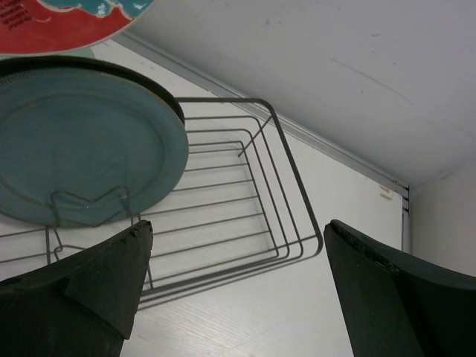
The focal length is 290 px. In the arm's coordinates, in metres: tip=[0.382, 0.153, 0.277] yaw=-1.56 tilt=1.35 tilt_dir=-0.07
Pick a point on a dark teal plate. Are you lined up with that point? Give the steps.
Dark teal plate: pixel (94, 148)
Where the gripper would land if lowered straight down: (167, 294)
Error right in the image ≈ -0.105 m
Error up in the image ≈ 0.125 m
Image right, in the arm's axes = (cos(yaw), sin(yaw)) = (cos(-1.56), sin(-1.56)) = (0.011, -1.000)
Image up, in the arm's axes = (-sin(yaw), cos(yaw)) = (1.000, 0.011)
Move = error right * image right + error up * image up = -0.105 * (0.011, -1.000) + 0.125 * (1.000, 0.011) = (0.124, 0.106) m
Goal = tip + move = (0.382, 0.153) + (0.124, 0.106) = (0.506, 0.259) m
Length of the move = sqrt(0.124^2 + 0.106^2) = 0.163 m
Lined up (within 0.02 m)? 0.163 >= 0.02, so no
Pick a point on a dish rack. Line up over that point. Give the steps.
Dish rack: pixel (236, 219)
Where the gripper would land if lowered straight down: (167, 294)
Error right in the image ≈ 0.096 m
Error up in the image ≈ 0.116 m
Image right, in the arm's axes = (cos(yaw), sin(yaw)) = (cos(-1.56), sin(-1.56)) = (0.011, -1.000)
Image up, in the arm's axes = (-sin(yaw), cos(yaw)) = (1.000, 0.011)
Move = error right * image right + error up * image up = 0.096 * (0.011, -1.000) + 0.116 * (1.000, 0.011) = (0.117, -0.095) m
Goal = tip + move = (0.382, 0.153) + (0.117, -0.095) = (0.499, 0.058) m
Length of the move = sqrt(0.117^2 + (-0.095)^2) = 0.151 m
Already lined up (within 0.02 m)? 0.151 >= 0.02, so no
